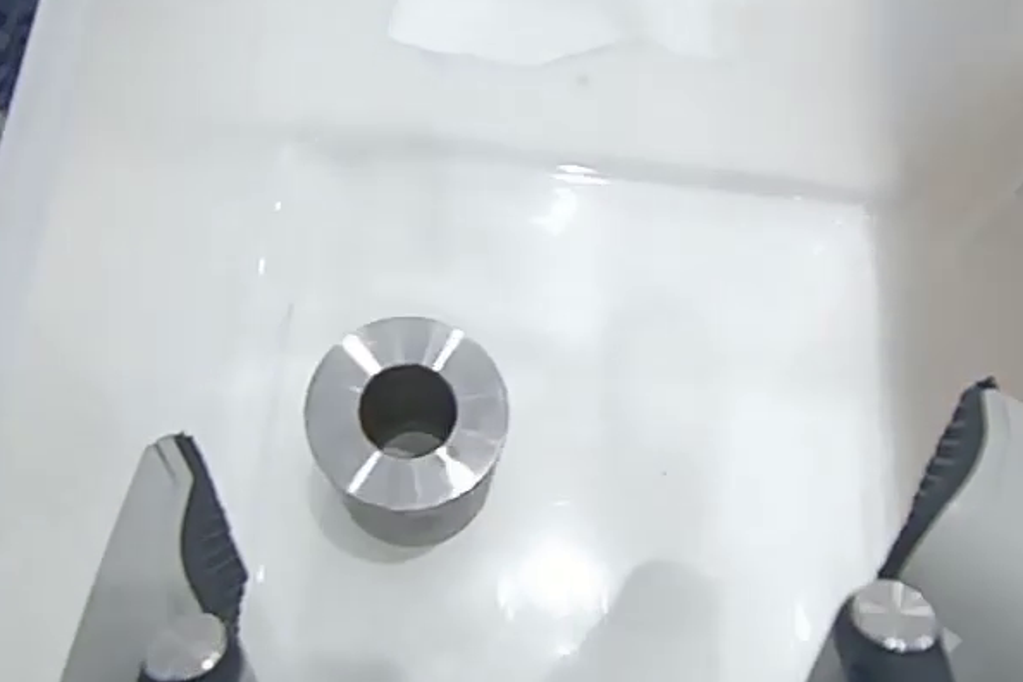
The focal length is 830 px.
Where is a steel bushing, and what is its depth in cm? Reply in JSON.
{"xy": [407, 426], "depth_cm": 16.5}
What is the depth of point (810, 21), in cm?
17.8
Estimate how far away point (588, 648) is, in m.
0.197
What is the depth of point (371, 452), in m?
0.151
